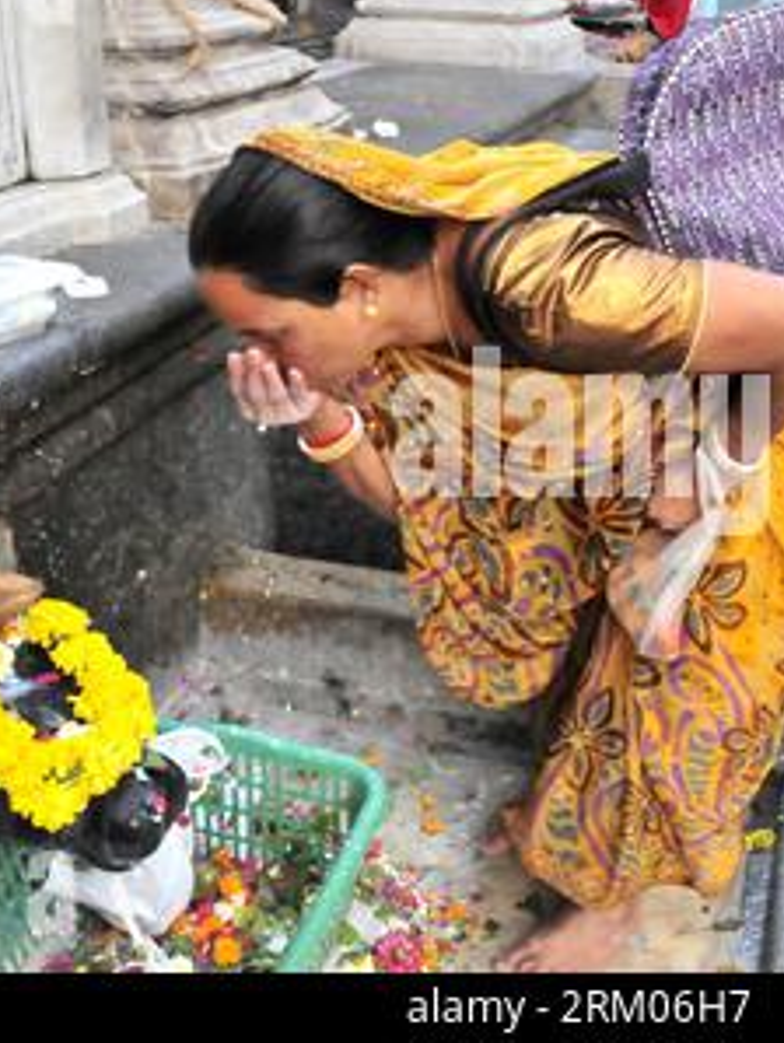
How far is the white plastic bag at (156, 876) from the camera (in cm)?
194.6
